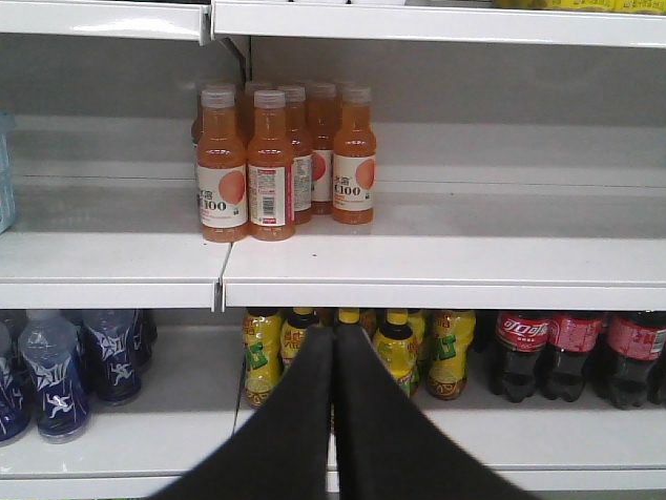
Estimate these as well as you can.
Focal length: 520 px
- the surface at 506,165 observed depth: 933 mm
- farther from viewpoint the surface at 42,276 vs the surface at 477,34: The surface at 42,276
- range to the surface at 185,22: 490 mm
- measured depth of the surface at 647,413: 870 mm
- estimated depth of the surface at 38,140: 875 mm
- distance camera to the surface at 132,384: 854 mm
